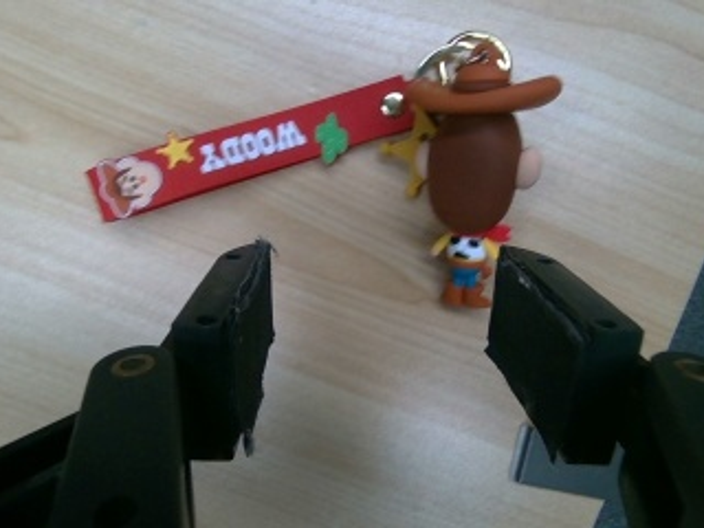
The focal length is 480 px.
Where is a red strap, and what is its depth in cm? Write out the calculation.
Pixel: (185, 168)
Edges: (93, 191), (382, 112)
Span in pixels = √((382 − 93)² + (191 − 112)²) = 300 px
Actual span ≈ 9.0 cm
Depth = focal length × actual span / span in pixels = 480 × 9.0 / 300 = 14.4 cm
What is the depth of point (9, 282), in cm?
15.7
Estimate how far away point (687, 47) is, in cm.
15.6
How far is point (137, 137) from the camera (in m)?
0.154
